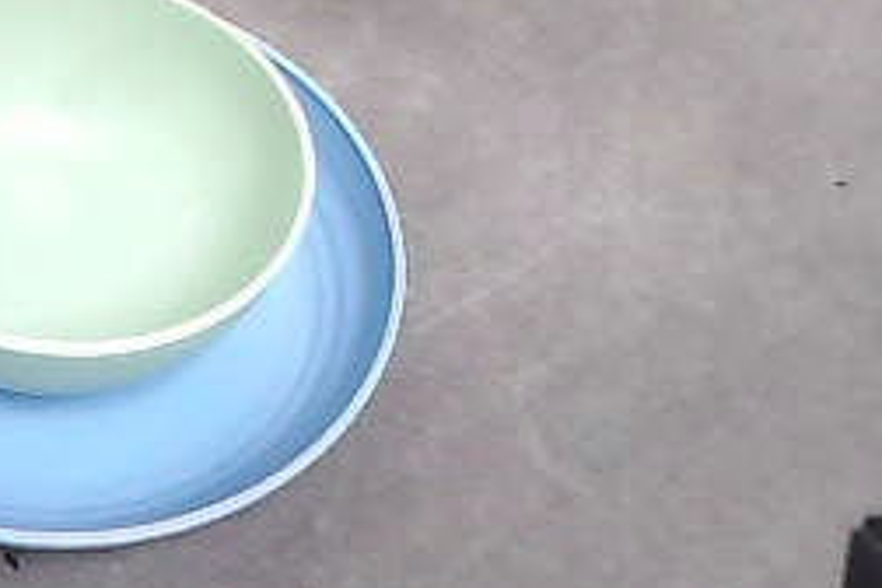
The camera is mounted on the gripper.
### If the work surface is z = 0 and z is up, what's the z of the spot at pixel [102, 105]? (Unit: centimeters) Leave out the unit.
2.1

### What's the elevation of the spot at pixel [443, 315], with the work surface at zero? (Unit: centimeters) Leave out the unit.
0.0

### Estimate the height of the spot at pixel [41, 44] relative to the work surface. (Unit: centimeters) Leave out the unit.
3.8

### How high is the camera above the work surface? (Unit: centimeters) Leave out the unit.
38.0

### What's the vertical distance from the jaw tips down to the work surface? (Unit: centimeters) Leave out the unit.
26.8

